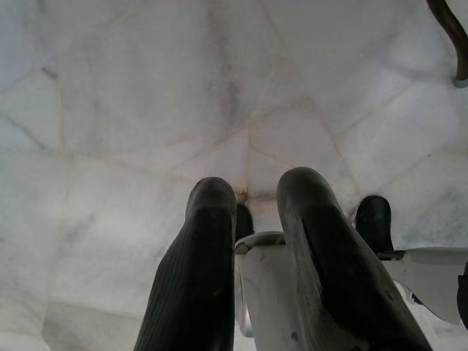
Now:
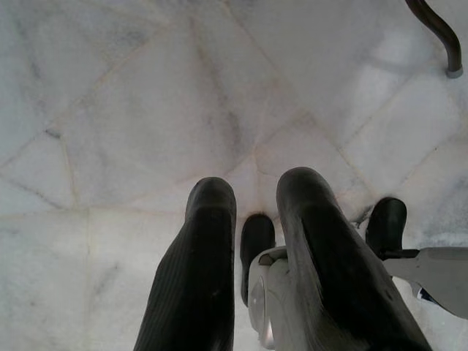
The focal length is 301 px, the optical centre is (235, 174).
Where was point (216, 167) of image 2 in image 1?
[208, 136]
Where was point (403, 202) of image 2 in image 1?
[388, 203]
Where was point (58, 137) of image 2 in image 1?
[55, 76]
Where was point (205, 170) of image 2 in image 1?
[197, 136]
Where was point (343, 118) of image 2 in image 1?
[343, 109]
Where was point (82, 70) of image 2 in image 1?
[90, 13]
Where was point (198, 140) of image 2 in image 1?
[194, 105]
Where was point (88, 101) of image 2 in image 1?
[91, 46]
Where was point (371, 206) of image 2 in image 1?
[357, 201]
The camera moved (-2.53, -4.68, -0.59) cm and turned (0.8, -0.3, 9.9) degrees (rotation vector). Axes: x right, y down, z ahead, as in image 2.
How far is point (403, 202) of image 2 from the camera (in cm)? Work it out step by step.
Same point in image 1: (388, 203)
Lens distortion: small
Without the rotation = (388, 203) rotated by (-0.8, 0.3, -9.9) degrees = (393, 180)
Disparity in y = 180 - 202 = -22 px
Pixels from centre = 180 - 174 = 6 px
Depth = (focal length · move down - pixels from centre · move ahead) / disparity = (301 · (-4.68) - 6 · (-0.59)) / (-22) = (-1408.68 - (-3.54)) / (-22) = -1405.14 / (-22) = 63.9 cm
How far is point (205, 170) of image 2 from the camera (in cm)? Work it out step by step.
Same point in image 1: (197, 136)
Lens distortion: small
Without the rotation = (197, 136) rotated by (-0.8, 0.3, -9.9) degrees = (193, 147)
Disparity in y = 147 - 170 = -23 px
Pixels from centre = 147 - 174 = -27 px
Depth = (focal length · move down - pixels from centre · move ahead) / disparity = (301 · (-4.68) - (-27) · (-0.59)) / (-23) = (-1408.68 - 15.93) / (-23) = -1424.61 / (-23) = 61.9 cm
